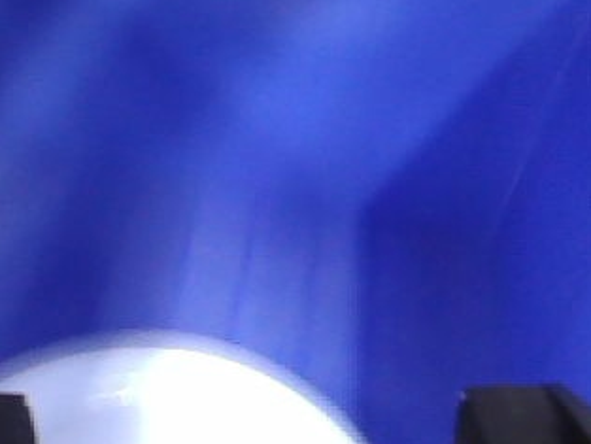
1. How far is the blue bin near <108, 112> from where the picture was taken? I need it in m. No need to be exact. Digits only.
0.46
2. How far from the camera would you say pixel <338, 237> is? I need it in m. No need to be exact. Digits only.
0.47
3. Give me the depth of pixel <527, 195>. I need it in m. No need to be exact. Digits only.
0.44
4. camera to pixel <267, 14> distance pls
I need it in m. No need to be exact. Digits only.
0.42
